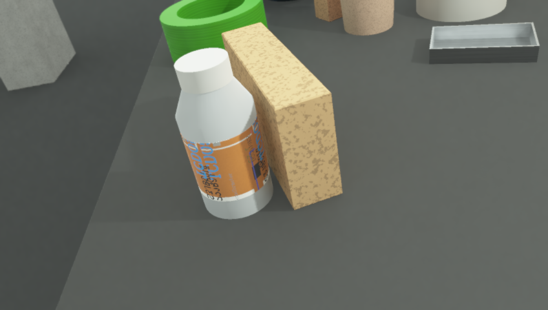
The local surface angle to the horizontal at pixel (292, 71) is 0 degrees.
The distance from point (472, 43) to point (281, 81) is 24.5 centimeters.
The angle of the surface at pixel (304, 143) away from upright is 0 degrees.
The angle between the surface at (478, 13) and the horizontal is 90 degrees.
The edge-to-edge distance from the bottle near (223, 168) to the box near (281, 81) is 0.4 centimeters.
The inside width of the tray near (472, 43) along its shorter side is 4.7 centimeters.
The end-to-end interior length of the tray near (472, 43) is 8.1 centimeters.
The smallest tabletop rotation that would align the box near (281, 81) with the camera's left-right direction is 72 degrees.
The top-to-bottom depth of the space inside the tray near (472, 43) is 1.3 centimeters.
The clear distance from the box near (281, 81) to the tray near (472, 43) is 14.0 centimeters.
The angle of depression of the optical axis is 35 degrees.
